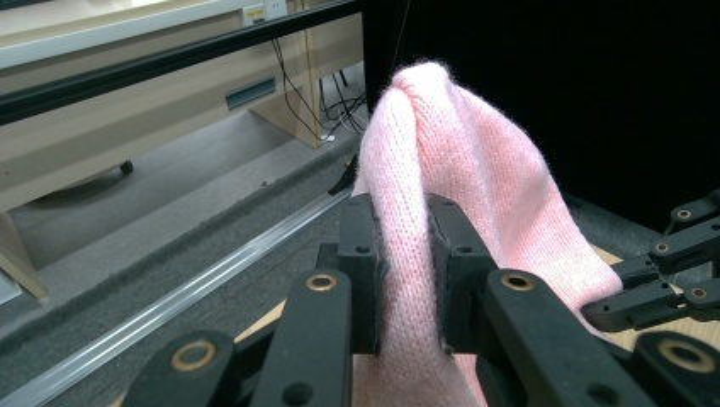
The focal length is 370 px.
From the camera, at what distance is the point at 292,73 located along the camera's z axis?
1487mm

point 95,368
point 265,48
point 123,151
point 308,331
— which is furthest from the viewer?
point 265,48

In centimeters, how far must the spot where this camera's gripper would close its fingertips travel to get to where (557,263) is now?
11.8

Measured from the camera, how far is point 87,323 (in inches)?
43.04

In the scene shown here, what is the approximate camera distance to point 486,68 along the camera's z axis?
1274mm

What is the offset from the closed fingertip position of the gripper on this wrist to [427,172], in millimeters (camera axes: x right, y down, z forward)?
(11, -17, 1)

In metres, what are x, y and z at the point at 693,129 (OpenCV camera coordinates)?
(0.882, -0.196, 0.969)

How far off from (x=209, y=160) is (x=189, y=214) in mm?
350

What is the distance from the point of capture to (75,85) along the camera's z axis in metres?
0.69

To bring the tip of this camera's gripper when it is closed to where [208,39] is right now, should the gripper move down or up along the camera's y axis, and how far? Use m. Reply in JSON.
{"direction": "up", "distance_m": 0.383}

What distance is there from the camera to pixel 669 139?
3.354 ft

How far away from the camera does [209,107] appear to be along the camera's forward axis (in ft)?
4.22

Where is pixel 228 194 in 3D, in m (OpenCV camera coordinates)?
(-0.541, -0.039, 1.507)

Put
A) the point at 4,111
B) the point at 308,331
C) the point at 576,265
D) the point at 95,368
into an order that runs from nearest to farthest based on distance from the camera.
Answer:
the point at 308,331 → the point at 576,265 → the point at 4,111 → the point at 95,368

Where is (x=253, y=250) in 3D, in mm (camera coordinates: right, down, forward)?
(-374, 163, 1291)

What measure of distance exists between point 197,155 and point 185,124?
1.565 ft

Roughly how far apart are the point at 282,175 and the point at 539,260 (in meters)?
1.48

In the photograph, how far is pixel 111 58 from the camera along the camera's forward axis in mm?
976

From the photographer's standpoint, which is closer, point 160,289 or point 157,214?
point 160,289

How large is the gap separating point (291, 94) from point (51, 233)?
1060mm

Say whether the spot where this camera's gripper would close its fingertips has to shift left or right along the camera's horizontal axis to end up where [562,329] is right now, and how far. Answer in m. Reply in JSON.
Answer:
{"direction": "right", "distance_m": 0.022}

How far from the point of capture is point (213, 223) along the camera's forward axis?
1.39 m

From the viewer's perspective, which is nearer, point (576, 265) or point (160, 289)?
point (576, 265)

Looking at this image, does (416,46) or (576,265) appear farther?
(416,46)

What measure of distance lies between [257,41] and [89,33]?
0.41 m

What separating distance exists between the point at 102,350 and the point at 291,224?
26.57 inches

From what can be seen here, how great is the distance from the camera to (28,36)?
33.35 inches
